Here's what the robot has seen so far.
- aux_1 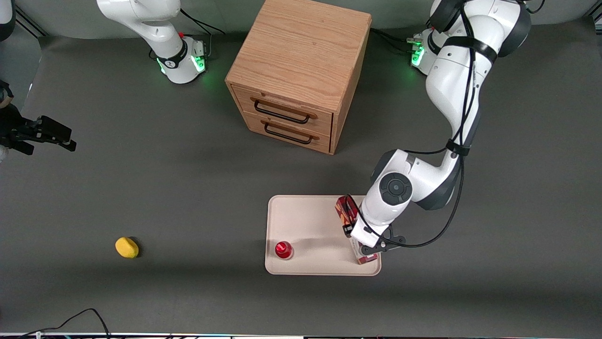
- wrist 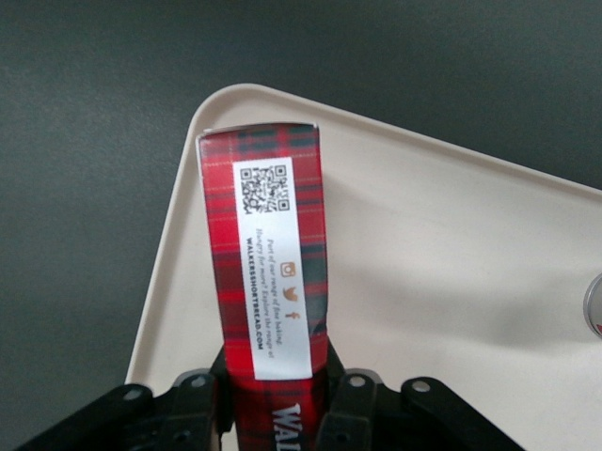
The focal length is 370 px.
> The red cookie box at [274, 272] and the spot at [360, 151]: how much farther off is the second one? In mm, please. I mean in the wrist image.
115 millimeters
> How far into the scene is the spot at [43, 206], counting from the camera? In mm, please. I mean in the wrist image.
210 millimeters
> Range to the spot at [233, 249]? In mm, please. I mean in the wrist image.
114 millimeters
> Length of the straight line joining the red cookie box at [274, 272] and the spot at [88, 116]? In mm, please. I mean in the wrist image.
170 millimeters
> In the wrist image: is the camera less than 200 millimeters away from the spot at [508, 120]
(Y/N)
N
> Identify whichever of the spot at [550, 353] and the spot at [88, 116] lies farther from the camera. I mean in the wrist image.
the spot at [550, 353]
